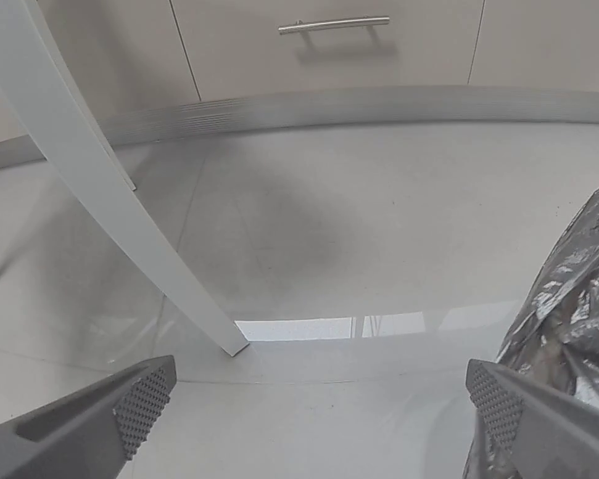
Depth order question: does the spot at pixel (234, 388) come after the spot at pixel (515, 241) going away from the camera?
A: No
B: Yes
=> A
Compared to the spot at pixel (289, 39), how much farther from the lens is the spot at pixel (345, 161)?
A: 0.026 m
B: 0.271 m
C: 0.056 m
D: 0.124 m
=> D
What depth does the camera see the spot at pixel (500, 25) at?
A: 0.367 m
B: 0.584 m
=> A
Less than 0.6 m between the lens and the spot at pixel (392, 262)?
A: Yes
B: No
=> A
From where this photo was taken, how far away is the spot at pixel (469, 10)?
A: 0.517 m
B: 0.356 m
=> B
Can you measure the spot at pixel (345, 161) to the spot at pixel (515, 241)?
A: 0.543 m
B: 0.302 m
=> B
